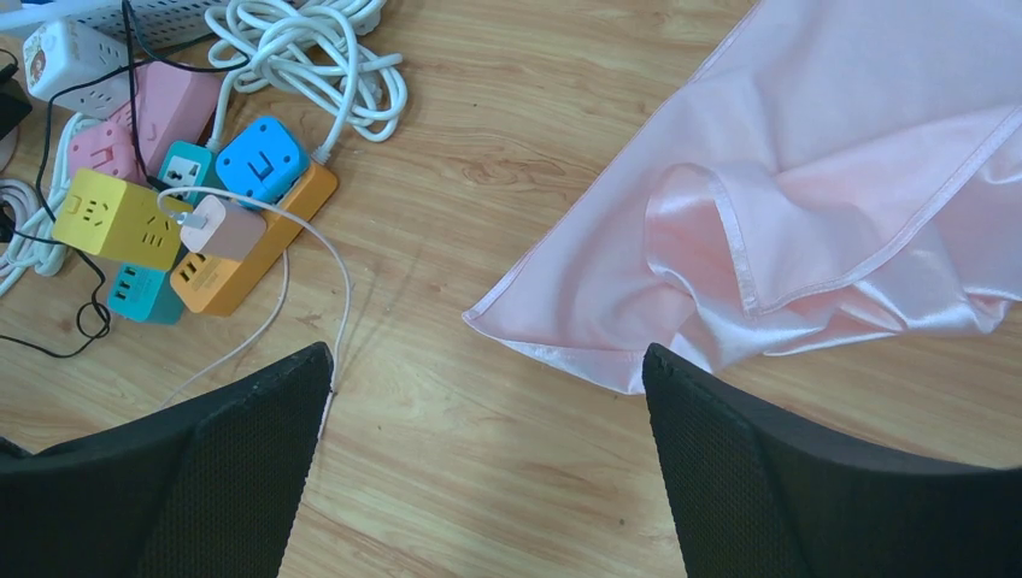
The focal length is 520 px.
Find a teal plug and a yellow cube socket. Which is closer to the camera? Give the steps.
Teal plug: at (189, 161), depth ≈ 44.5 cm
Yellow cube socket: at (115, 225), depth ≈ 37.7 cm
Comparison: 37.7 < 44.5
Answer: yellow cube socket
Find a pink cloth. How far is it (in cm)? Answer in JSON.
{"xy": [797, 222], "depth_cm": 29.2}
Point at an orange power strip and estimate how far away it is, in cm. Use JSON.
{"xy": [215, 282], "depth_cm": 41.8}
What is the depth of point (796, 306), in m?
0.305
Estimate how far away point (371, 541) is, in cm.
38.2
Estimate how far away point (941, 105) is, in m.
0.340
